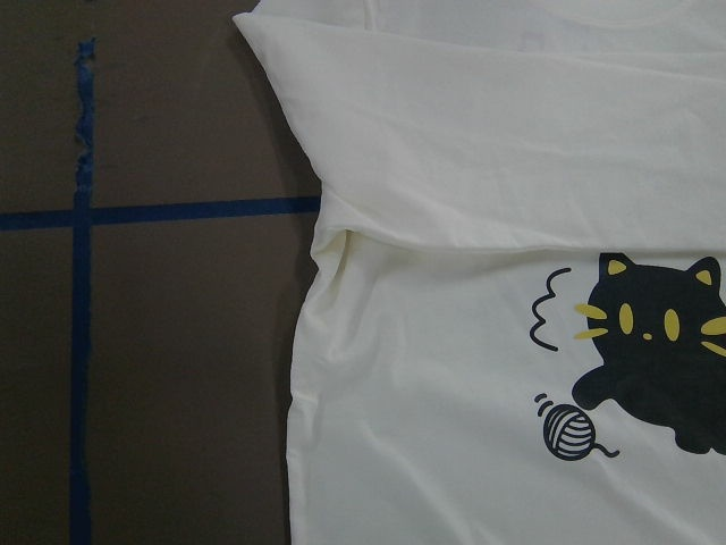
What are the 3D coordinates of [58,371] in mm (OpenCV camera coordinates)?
(-161, 51, 277)

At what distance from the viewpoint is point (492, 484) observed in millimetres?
289

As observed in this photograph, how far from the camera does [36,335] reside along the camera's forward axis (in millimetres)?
280

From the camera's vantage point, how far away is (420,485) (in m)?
0.283

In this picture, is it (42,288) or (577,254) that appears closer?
(42,288)

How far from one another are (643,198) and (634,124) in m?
0.053

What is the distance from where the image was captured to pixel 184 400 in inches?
11.11

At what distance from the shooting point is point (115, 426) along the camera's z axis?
0.275 metres

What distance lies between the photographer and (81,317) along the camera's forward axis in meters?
0.285

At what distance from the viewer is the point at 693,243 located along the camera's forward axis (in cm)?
33.8

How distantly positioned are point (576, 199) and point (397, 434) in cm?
18.4

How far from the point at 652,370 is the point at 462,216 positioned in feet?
0.481

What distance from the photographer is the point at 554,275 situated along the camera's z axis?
321 mm

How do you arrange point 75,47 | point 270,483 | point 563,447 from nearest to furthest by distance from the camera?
point 270,483, point 563,447, point 75,47

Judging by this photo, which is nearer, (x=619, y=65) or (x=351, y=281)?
(x=351, y=281)

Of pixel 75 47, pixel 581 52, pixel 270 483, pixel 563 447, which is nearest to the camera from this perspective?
pixel 270 483

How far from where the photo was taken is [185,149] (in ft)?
1.031

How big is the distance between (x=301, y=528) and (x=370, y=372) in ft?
0.285

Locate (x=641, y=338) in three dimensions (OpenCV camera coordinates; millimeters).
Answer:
(169, 38, 320)

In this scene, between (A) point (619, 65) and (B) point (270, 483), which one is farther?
(A) point (619, 65)

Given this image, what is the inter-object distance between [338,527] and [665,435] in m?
0.198

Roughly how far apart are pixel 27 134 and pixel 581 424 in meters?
0.361

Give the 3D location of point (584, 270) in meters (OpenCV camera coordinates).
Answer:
(0.136, -0.003, 0.324)
